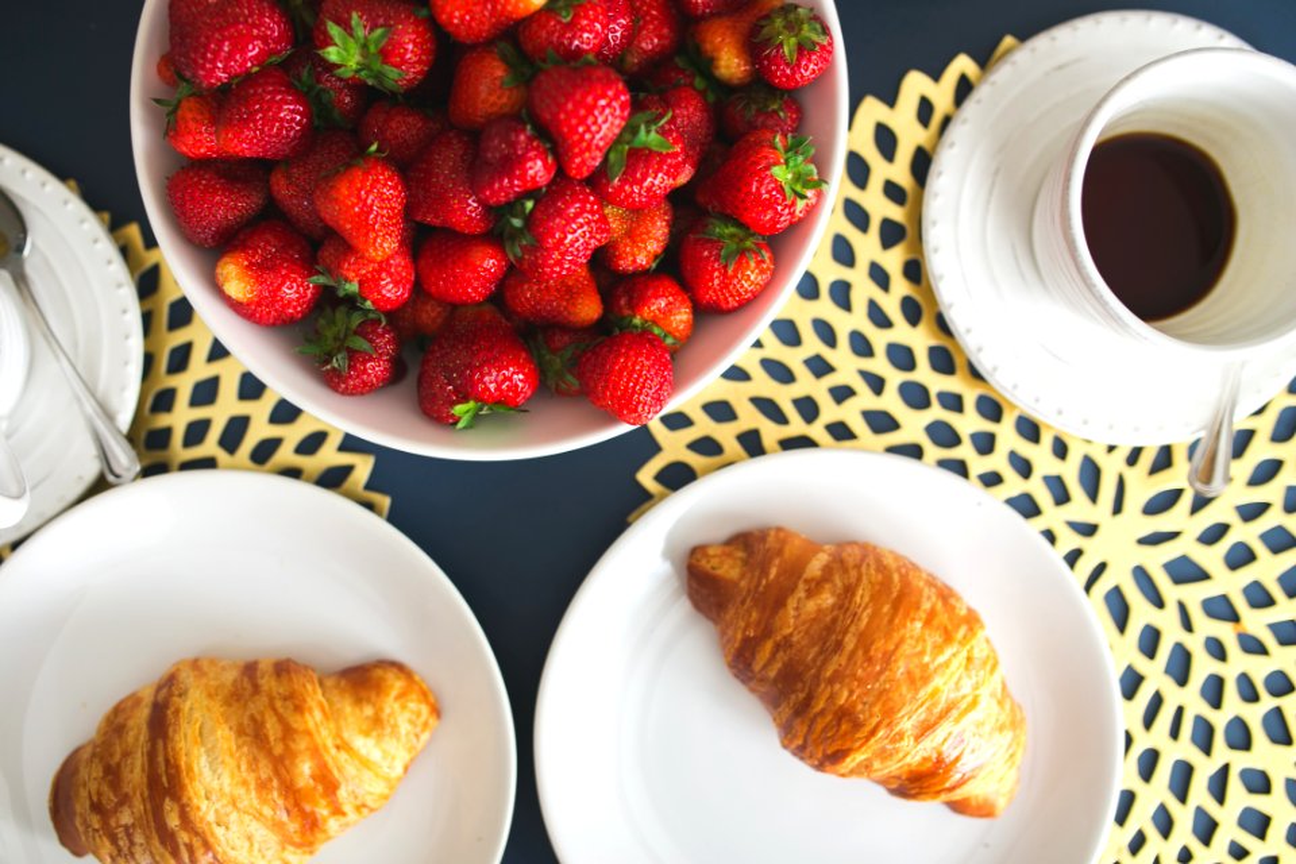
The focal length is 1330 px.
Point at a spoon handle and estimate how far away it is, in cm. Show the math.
Pixel: (85, 401)
Edge pixels: (15, 269), (128, 482)
Span in pixels = √((128 − 15)² + (482 − 269)²) = 241 px
Physical span ≈ 8.6 cm
Distance from the camera = focal length × physical span ÷ span in pixels = 1330 × 8.6 ÷ 241 = 47.5 cm
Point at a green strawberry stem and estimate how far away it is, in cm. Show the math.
Pixel: (361, 54)
Edge pixels: (326, 22), (400, 89)
Span in pixels = √((400 − 326)² + (89 − 22)²) = 100 px
Physical span ≈ 2.9 cm
Distance from the camera = focal length × physical span ÷ span in pixels = 1330 × 2.9 ÷ 100 = 38.6 cm
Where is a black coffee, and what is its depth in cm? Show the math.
Pixel: (1156, 222)
Edge pixels: (1136, 132), (1177, 312)
Span in pixels = √((1177 − 1136)² + (312 − 132)²) = 185 px
Physical span ≈ 6.5 cm
Distance from the camera = focal length × physical span ÷ span in pixels = 1330 × 6.5 ÷ 185 = 46.7 cm
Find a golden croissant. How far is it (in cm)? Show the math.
Pixel: (864, 666)
Edge pixels: (697, 547), (1015, 779)
Span in pixels = √((1015 − 697)² + (779 − 547)²) = 394 px
Physical span ≈ 13.8 cm
Distance from the camera = focal length × physical span ÷ span in pixels = 1330 × 13.8 ÷ 394 = 46.6 cm
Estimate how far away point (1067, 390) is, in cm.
48.3
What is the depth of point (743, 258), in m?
0.408
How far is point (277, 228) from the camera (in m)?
0.410
